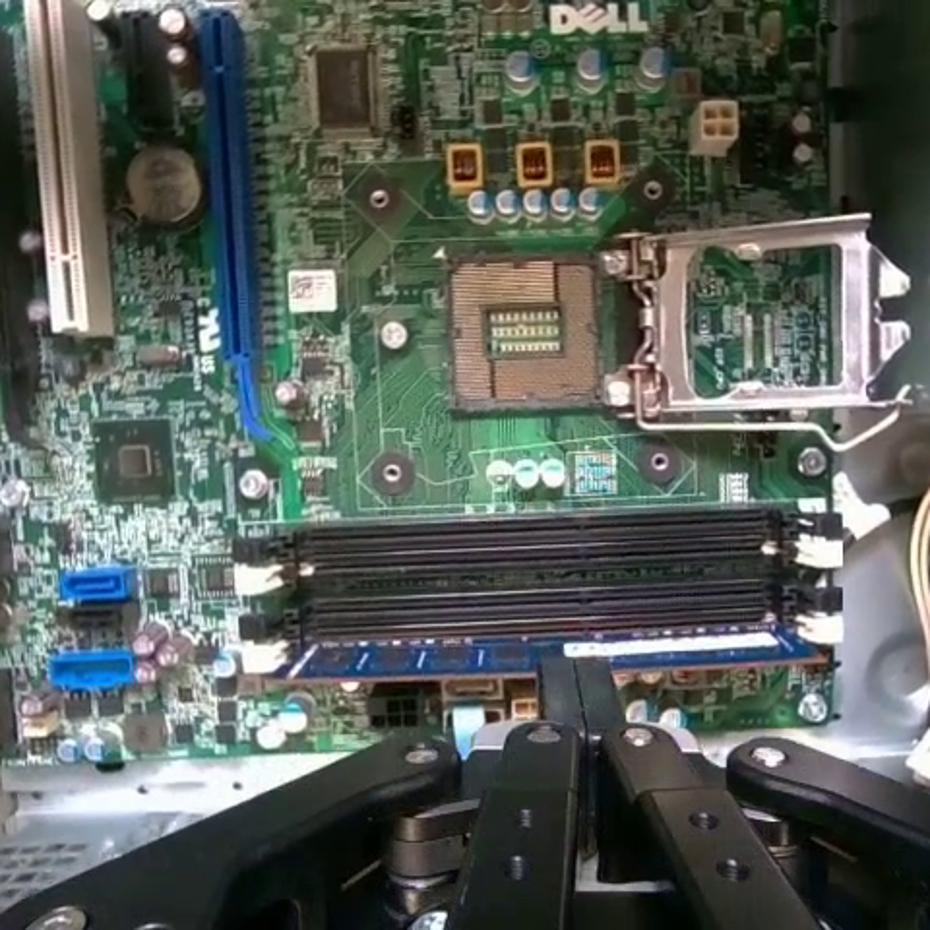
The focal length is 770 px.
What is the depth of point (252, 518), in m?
0.216
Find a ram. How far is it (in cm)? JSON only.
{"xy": [402, 655], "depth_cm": 20.1}
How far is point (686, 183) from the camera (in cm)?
21.0
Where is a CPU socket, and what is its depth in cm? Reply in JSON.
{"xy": [524, 334], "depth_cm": 21.2}
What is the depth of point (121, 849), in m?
0.208
